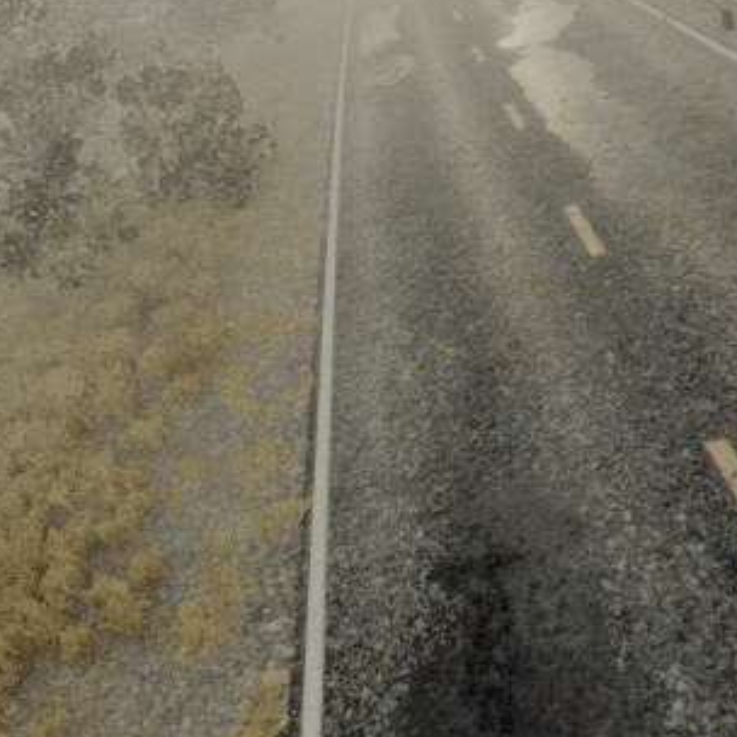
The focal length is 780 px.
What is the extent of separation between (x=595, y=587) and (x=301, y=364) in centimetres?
546

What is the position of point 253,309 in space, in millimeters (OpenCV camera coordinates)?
(-1925, -990, 12426)

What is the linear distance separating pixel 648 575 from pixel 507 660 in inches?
48.2

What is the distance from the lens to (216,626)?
7.24m

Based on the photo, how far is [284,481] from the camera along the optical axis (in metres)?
8.72

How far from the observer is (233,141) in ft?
52.0

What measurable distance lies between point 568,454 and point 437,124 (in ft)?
33.6

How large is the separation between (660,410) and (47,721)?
6.17m

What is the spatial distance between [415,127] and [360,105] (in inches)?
142

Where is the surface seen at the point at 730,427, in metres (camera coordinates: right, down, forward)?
(3.03, 0.48, 6.94)

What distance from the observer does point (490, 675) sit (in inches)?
231

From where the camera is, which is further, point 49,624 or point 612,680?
point 49,624

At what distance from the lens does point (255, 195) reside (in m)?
17.1

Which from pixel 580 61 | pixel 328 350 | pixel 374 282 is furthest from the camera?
pixel 580 61

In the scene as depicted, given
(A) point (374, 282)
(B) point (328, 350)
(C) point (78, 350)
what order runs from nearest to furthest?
(B) point (328, 350), (A) point (374, 282), (C) point (78, 350)

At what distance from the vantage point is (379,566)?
7.07 m

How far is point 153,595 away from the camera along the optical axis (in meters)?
7.99

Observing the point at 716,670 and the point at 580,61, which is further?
the point at 580,61

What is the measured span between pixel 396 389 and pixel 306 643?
3.29 metres

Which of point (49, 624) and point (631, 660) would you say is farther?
point (49, 624)

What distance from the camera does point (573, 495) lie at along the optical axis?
6908 mm

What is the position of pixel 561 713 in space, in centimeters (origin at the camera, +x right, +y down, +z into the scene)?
(125, 230, 546)

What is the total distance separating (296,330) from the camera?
37.0 feet
